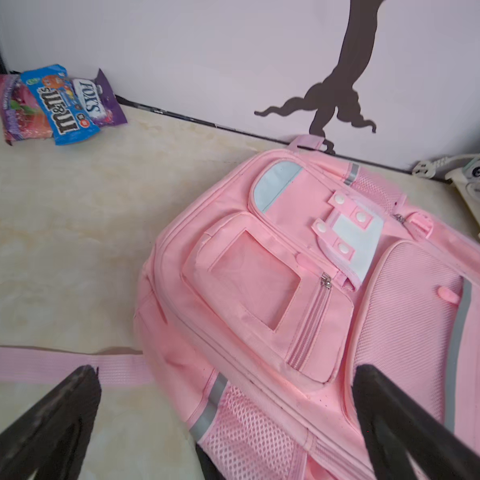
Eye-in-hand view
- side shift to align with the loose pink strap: 20 cm left
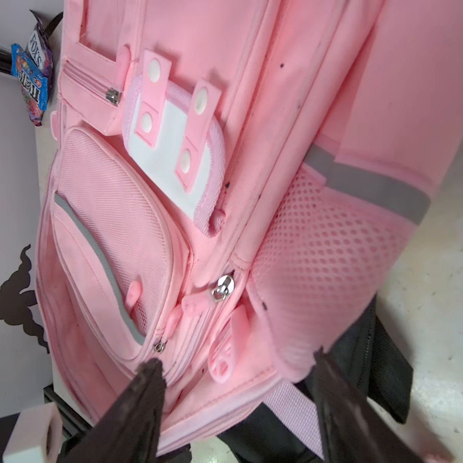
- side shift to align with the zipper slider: 1 cm left
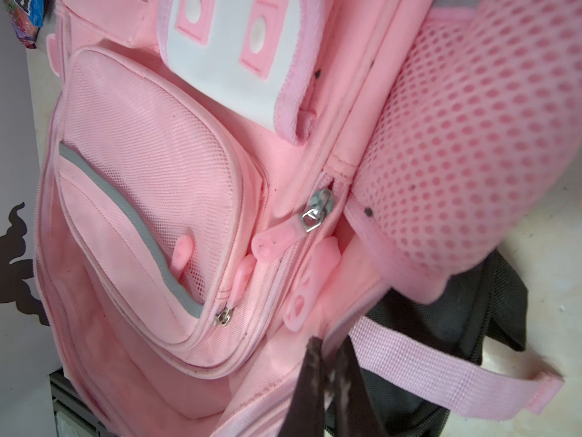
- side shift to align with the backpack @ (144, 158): 12 cm left
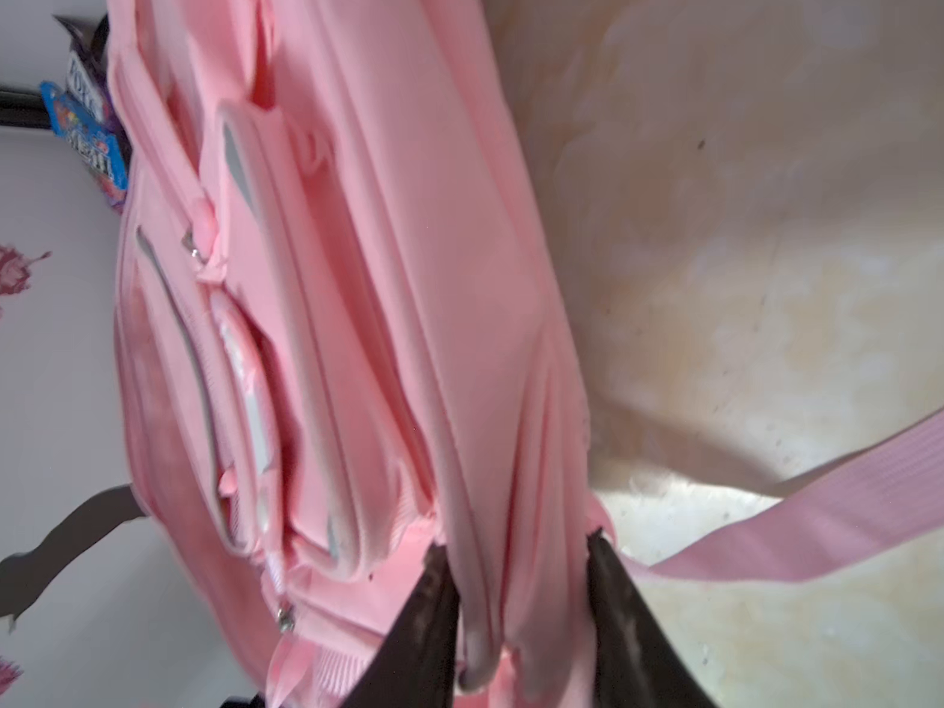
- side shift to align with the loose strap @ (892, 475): 13 cm right
